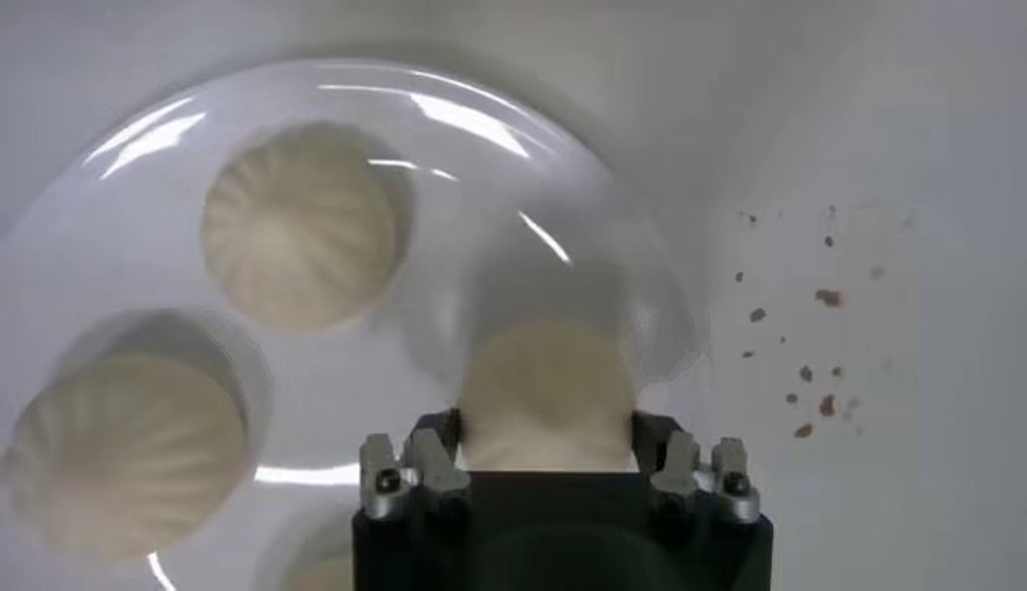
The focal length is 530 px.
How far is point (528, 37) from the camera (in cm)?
26.6
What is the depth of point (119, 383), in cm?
20.1
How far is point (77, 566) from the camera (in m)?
0.225
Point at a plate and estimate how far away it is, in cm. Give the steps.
Position in the image: (533, 244)
Opposite edges: (185, 92), (356, 459)
Span in pixels = √((356 − 185)² + (459 − 92)²) = 405 px
Real span ≈ 17.5 cm
Distance = focal length × real span ÷ span in pixels = 530 × 17.5 ÷ 405 = 22.9 cm
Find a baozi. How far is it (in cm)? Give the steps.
Position in the image: (297, 212)
Opposite edges: (252, 148), (342, 318)
Span in pixels = √((342 − 252)² + (318 − 148)²) = 192 px
Real span ≈ 7.9 cm
Distance = focal length × real span ÷ span in pixels = 530 × 7.9 ÷ 192 = 21.8 cm
